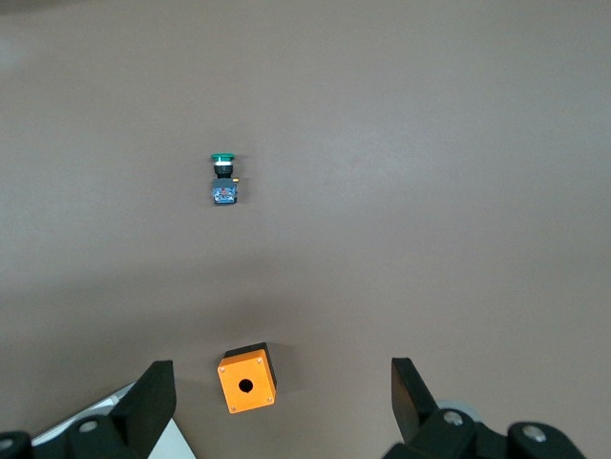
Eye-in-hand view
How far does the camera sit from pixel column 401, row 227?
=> 61.2 centimeters.
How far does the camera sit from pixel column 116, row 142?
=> 59.9 centimeters.
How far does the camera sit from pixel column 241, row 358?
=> 58.9 centimeters.
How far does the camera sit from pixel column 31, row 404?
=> 63.8 centimeters.
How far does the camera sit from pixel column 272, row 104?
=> 59.4 centimeters.
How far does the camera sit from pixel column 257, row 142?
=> 60.0 centimeters.
